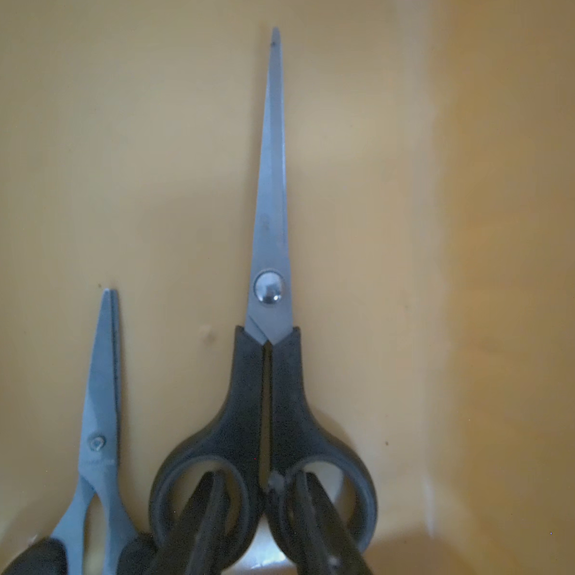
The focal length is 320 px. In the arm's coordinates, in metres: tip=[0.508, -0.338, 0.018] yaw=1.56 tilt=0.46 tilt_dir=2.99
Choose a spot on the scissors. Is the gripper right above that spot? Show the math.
Scissors: at (227, 443)
Going straight down, the gripper lands at: (265, 475)
Gap right in the image ~ -0.011 m
Gap up in the image ~ 0.012 m
Image right, in the arm's axes = (cos(yaw), sin(yaw)) = (cos(1.56), sin(1.56)) = (0.011, 1.000)
Image up, in the arm's axes = (-sin(yaw), cos(yaw)) = (-1.000, 0.011)
Move = gap right * image right + gap up * image up = -0.011 * (0.011, 1.000) + 0.012 * (-1.000, 0.011) = (-0.012, -0.011) m
Goal = tip + move = (0.508, -0.338) + (-0.012, -0.011) = (0.496, -0.349) m
Distance to move = sqrt((-0.012)**2 + (-0.011)**2) = 0.016 m
Lined up (within 0.02 m)? 0.016 < 0.02, so yes
